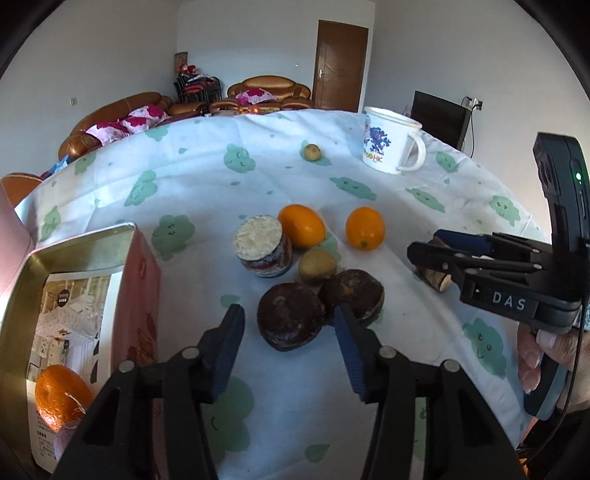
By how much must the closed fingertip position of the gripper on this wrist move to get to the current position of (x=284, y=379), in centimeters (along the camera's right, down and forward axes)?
(-0.2, 3.8, -1.5)

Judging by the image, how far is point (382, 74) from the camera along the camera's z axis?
2.406 m

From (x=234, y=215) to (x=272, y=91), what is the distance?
3.639 metres

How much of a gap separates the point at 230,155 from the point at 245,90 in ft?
11.762

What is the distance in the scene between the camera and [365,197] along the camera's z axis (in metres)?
0.258

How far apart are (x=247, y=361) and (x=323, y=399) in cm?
5.0

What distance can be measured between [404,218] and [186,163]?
0.301 meters

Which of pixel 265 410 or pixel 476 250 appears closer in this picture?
pixel 265 410

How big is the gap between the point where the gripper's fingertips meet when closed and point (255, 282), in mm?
42

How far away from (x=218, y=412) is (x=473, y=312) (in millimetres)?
214

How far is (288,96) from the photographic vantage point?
290.2cm

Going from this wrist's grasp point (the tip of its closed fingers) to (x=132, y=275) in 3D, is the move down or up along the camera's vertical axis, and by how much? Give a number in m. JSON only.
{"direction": "up", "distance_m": 0.021}

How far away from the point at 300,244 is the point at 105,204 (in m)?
0.273

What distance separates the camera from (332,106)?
138.03 inches

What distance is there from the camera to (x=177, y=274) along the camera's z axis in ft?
0.534

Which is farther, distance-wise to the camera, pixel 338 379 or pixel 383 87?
pixel 383 87

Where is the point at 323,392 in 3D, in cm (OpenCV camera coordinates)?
(2.0, 8.0, 11.0)

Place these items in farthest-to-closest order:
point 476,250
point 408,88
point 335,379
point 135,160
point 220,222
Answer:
point 408,88
point 135,160
point 220,222
point 476,250
point 335,379

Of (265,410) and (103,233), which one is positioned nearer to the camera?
(265,410)

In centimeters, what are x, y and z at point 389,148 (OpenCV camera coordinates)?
(15.5, -16.1, 29.7)

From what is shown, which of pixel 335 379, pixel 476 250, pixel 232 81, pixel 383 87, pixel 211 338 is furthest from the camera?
pixel 232 81

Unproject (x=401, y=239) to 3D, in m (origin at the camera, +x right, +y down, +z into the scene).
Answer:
(0.115, -0.014, 0.209)

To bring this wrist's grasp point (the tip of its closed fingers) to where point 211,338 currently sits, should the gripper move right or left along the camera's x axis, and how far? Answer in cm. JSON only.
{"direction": "left", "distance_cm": 3.2}

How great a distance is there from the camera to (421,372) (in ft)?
0.207

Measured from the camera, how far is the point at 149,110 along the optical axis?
2.010m

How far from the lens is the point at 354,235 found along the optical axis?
7.18 inches

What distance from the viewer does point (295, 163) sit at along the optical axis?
319mm
